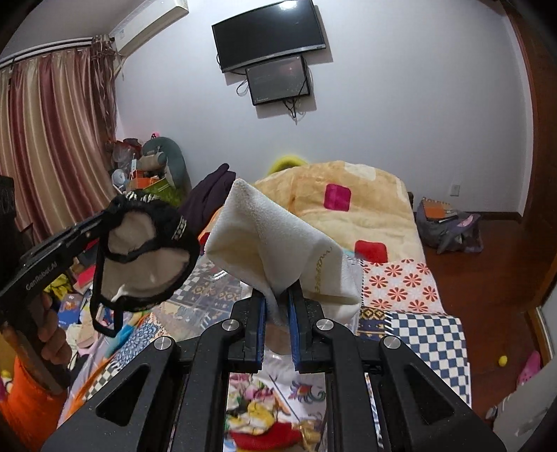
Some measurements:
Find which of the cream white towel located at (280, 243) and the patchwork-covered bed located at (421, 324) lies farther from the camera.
The patchwork-covered bed.
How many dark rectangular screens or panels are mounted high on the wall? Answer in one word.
Two
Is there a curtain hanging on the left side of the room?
Yes, a curtain hangs on the left side of the room.
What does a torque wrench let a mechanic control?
It lets a mechanic control how much turning force is applied to a bolt or nut.
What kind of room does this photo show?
A bedroom
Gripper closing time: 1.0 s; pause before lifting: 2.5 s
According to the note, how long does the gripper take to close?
1.0 s
